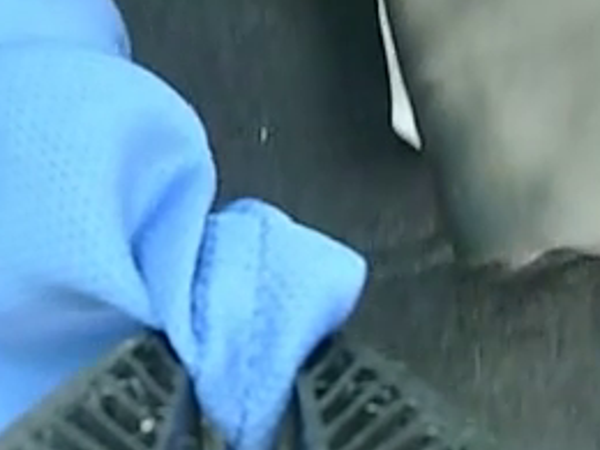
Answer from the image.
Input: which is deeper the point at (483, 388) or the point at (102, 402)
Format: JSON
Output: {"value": "point at (483, 388)"}
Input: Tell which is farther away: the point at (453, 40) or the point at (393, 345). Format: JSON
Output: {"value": "point at (393, 345)"}
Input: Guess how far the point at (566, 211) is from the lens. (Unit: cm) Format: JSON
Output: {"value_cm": 18.9}
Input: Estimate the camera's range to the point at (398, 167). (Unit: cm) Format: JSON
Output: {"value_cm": 22.0}
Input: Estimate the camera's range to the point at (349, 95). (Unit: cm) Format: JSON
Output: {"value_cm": 22.0}
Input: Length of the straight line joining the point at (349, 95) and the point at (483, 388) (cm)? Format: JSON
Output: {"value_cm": 6.9}
